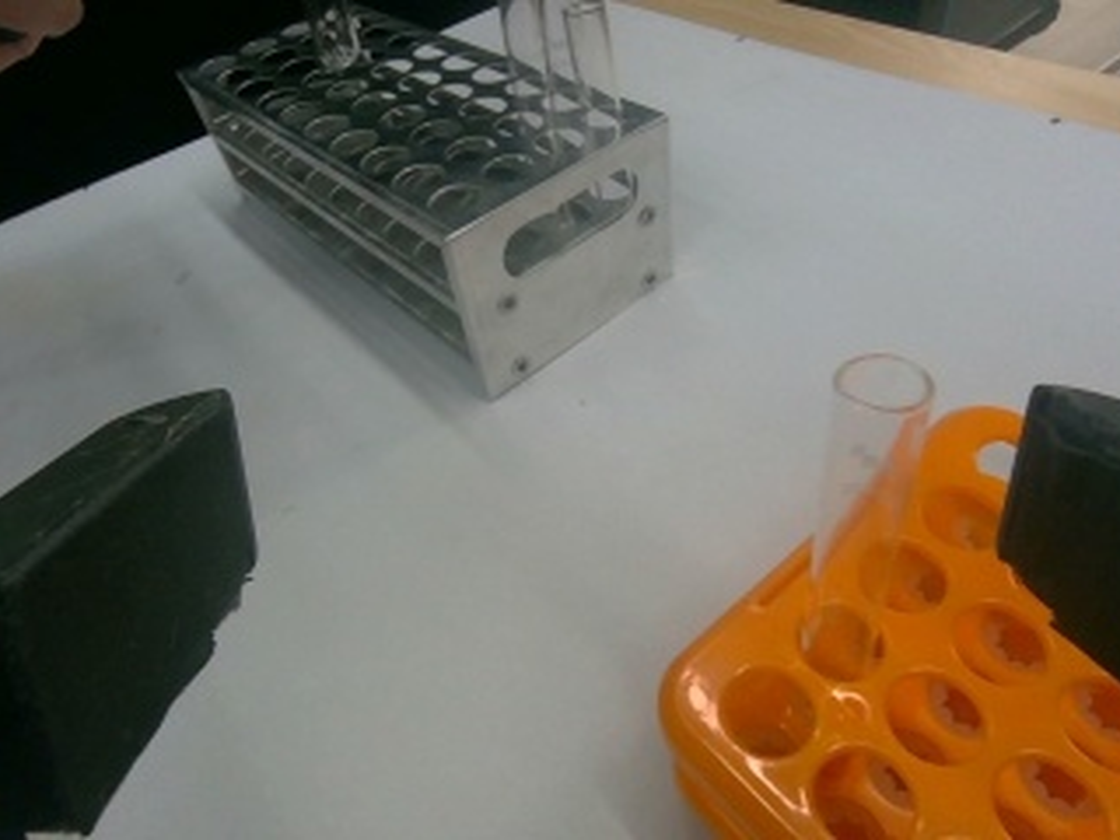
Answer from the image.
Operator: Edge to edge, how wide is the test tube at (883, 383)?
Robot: 0.014 m
